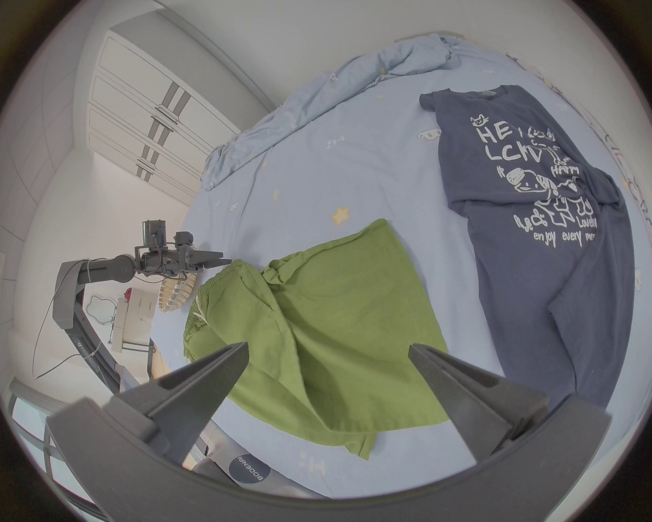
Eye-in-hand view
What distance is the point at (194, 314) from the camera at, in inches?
14.9 inches
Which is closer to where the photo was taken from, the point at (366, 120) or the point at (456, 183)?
The point at (456, 183)
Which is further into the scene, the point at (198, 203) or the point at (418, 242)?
The point at (198, 203)
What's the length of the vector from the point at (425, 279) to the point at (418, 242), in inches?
1.9 inches
